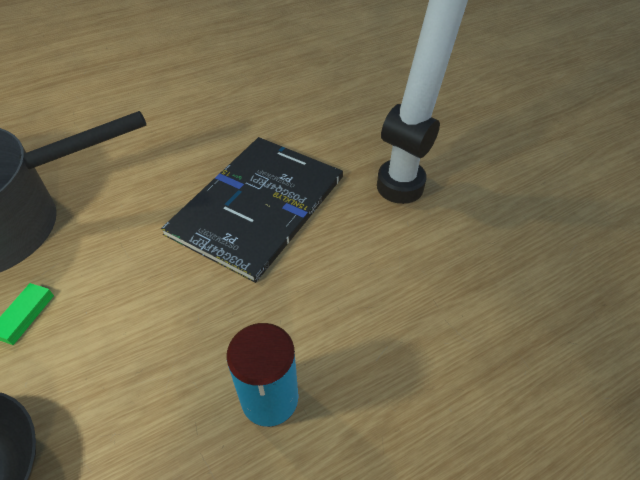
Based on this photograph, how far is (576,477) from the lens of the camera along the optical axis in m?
0.51

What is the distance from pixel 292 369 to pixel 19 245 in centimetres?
45.5

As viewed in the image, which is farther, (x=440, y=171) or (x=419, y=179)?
(x=440, y=171)

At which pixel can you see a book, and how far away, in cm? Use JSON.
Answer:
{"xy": [253, 207], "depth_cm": 73.4}

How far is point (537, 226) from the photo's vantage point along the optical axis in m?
0.73

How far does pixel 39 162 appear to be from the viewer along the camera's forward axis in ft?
2.17

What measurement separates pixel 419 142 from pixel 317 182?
0.18 metres

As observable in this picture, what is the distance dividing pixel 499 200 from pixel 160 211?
53.4 centimetres

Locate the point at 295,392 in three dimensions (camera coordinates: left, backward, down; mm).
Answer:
(26, -518, 164)

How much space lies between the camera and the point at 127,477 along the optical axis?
1.655 feet

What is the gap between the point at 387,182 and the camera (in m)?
0.74

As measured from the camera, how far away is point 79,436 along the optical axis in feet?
1.74

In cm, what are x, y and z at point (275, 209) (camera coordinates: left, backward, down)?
(6.8, -73.1, -4.6)

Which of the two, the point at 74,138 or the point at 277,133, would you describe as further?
the point at 277,133

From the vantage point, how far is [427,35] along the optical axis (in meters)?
0.59

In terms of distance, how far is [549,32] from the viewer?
3.645 ft

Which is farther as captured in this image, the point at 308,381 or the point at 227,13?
the point at 227,13

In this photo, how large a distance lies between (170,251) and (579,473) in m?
0.57
